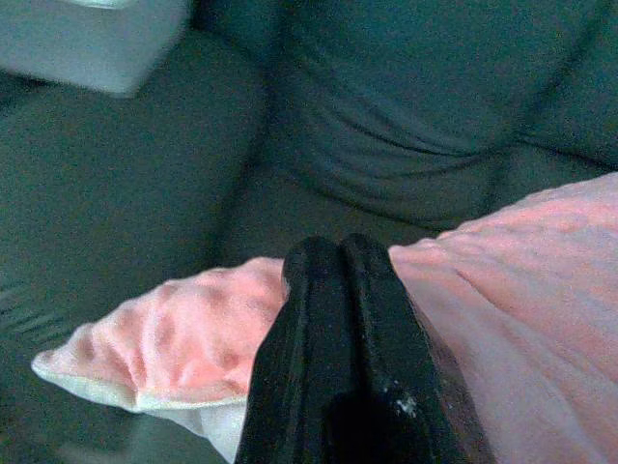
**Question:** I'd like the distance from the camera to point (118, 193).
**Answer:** approximately 358 mm

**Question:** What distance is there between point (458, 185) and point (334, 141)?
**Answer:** approximately 278 mm

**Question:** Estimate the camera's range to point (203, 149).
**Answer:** approximately 475 mm

